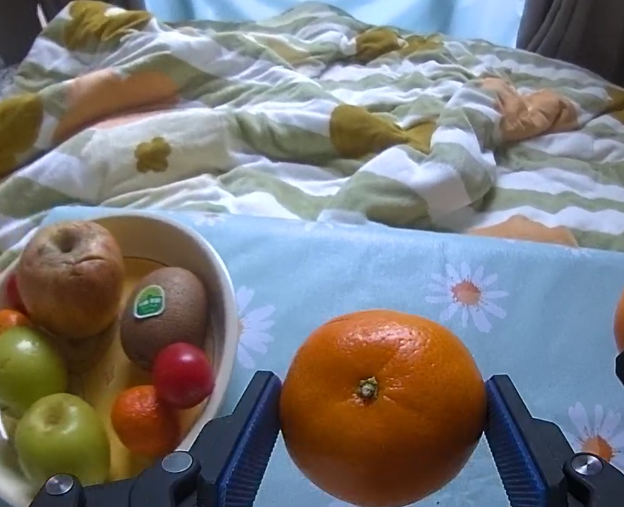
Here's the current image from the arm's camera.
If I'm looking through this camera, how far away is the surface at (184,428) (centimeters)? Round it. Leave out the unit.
19
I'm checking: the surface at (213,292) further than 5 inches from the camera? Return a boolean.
true
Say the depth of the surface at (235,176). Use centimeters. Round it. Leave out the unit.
64
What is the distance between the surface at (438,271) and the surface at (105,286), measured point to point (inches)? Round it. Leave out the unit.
8
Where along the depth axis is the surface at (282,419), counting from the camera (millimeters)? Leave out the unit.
109
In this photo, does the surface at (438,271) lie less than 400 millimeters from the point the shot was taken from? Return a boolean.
true
